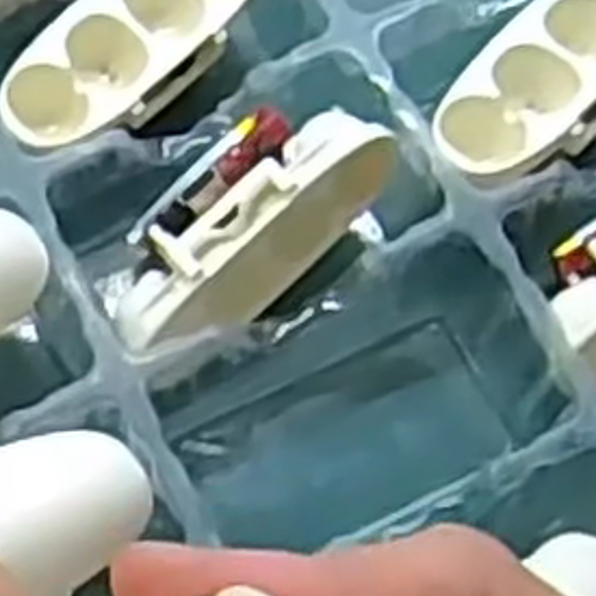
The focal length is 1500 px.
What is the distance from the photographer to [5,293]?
0.860ft

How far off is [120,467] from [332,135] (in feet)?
0.246

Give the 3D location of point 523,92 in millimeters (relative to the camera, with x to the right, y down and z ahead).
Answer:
(45, -41, 304)

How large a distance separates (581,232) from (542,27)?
1.65 inches

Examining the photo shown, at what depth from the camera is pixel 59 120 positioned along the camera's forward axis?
29.1 cm

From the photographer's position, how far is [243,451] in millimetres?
285

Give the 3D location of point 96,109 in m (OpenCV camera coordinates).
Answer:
(-0.039, -0.036, 0.285)

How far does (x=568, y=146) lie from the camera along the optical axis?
291 mm

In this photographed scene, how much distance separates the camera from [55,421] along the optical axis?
10.16 inches

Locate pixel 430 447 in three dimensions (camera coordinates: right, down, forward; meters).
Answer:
(0.024, 0.027, 0.285)

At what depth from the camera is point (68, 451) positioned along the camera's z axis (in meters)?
0.248

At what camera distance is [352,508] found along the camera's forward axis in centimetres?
28.2

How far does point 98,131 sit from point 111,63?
0.084 ft

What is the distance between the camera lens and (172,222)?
28.0cm

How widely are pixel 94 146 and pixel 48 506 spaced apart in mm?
75

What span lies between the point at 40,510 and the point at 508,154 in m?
0.113

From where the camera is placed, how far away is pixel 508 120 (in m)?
0.291

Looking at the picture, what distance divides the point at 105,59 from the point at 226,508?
3.68 inches
